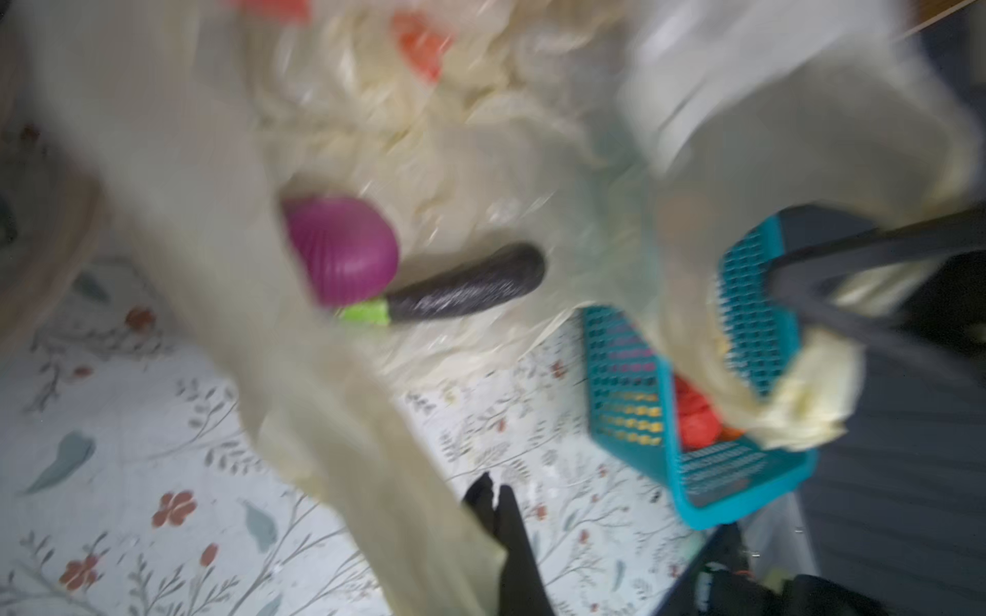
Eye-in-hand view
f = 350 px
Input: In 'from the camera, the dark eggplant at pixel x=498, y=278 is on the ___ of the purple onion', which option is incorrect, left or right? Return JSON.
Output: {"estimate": "left"}
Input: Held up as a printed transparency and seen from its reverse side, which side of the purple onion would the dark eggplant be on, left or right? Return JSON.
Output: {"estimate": "left"}
